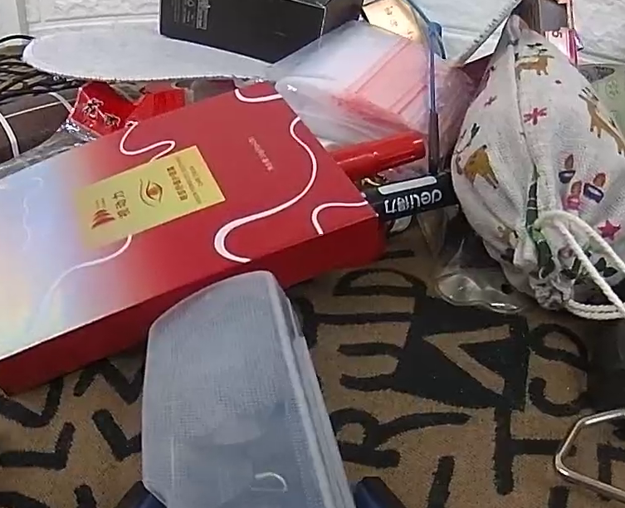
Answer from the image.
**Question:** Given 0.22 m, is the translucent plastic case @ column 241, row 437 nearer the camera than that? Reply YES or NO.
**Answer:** YES

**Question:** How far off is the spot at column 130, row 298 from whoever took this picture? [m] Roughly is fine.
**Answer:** 0.17

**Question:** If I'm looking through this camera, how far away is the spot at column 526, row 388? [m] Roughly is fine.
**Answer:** 0.18

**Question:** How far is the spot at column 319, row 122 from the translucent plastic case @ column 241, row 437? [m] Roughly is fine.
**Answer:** 0.18

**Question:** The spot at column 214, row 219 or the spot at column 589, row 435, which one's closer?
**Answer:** spot at column 589, row 435

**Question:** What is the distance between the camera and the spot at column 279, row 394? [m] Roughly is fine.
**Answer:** 0.12

